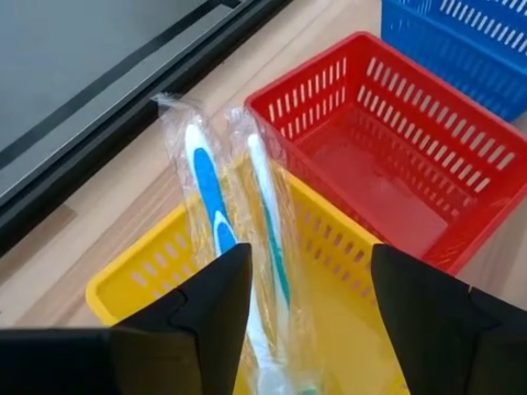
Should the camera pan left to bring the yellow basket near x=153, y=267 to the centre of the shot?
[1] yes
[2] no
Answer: 1
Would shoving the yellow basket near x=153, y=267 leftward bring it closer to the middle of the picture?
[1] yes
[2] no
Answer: 2
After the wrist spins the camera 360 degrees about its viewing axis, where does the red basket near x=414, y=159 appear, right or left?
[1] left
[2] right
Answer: 2
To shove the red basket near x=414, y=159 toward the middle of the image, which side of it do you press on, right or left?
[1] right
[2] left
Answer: 1
